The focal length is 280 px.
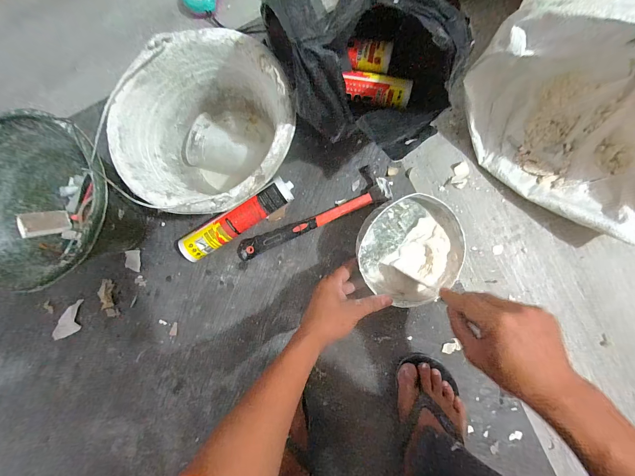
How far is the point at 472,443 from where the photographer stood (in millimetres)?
477

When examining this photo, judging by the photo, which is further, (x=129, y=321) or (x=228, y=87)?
(x=129, y=321)

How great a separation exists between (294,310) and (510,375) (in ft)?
1.098

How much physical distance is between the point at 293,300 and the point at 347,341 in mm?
122

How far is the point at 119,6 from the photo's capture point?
0.554 m

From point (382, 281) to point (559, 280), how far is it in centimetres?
30.6

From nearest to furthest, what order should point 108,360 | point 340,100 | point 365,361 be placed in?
point 340,100
point 365,361
point 108,360

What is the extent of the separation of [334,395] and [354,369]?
6.0cm

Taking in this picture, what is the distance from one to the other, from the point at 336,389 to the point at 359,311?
19.0cm

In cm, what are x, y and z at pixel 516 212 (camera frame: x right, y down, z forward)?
(35.0, -4.4, 49.5)

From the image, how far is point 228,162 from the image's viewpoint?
18.59 inches

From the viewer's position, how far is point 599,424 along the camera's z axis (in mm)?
255

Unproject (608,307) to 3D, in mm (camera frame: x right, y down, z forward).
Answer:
(490, 117, 474)

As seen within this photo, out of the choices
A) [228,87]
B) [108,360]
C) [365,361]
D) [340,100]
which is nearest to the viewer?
[340,100]

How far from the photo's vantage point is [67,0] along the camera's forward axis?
1.864 feet

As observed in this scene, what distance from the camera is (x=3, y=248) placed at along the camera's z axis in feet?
1.417

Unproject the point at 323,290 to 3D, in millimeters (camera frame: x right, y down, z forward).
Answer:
(9, 79, 423)

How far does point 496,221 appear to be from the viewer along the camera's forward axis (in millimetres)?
497

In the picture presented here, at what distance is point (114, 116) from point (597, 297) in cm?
80.0

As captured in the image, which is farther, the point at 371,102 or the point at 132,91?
the point at 371,102

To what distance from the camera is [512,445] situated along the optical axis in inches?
18.68

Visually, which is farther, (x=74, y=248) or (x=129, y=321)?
(x=129, y=321)

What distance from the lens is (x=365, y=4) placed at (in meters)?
0.335
